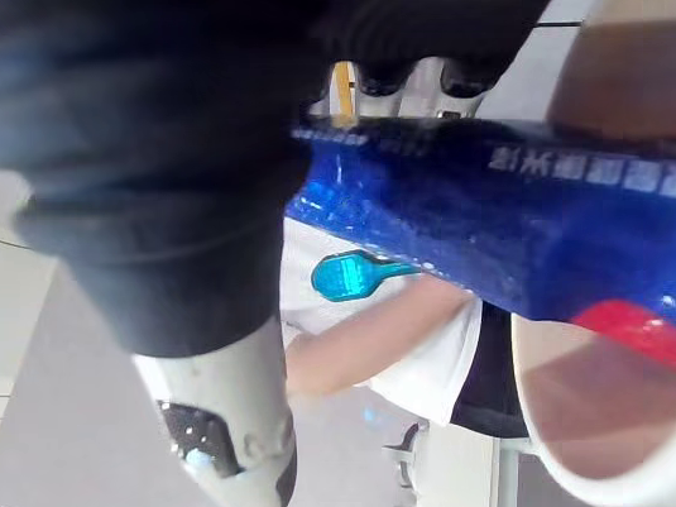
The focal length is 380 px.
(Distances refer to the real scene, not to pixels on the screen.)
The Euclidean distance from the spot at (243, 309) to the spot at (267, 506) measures 5.0 centimeters.
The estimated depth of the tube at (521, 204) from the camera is 7.9 centimeters.
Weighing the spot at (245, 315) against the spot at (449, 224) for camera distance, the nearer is the spot at (245, 315).
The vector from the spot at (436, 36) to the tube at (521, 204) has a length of 3.7 centimeters.
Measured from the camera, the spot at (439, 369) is 66.6 centimeters away.
